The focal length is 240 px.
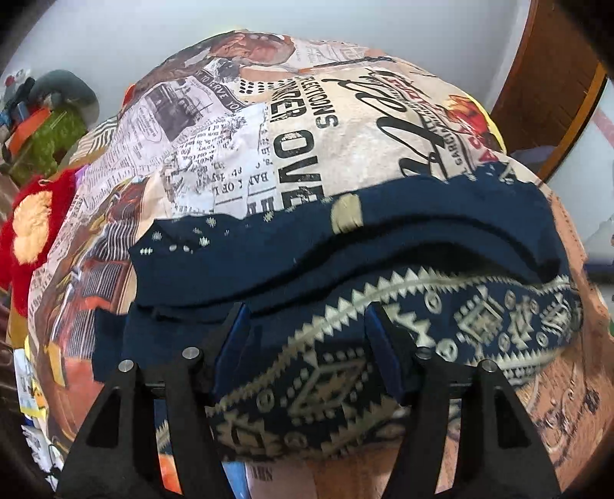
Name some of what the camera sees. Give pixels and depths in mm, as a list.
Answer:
- printed bedspread (238, 153): 230 mm
- navy patterned garment (345, 268): 136 mm

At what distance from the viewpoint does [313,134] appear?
0.729 feet

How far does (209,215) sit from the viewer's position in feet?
0.709

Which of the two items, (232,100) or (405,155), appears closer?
(405,155)

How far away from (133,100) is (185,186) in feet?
1.149

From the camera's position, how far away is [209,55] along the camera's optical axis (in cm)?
36.4

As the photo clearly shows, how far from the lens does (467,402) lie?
0.185 ft

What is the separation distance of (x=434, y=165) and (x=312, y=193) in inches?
5.61

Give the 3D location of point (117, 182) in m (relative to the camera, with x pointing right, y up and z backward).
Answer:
(-0.267, 0.090, -0.240)

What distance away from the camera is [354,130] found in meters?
0.220

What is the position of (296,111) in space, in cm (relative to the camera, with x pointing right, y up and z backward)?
(-1.3, 15.2, -23.5)

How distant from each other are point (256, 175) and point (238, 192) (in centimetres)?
2.5

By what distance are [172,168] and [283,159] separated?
131 millimetres

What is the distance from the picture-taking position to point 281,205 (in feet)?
0.749

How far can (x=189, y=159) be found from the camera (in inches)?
9.14

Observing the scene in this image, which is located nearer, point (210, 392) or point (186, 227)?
point (210, 392)

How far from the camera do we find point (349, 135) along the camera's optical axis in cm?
22.0

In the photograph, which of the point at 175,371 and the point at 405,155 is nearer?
the point at 175,371
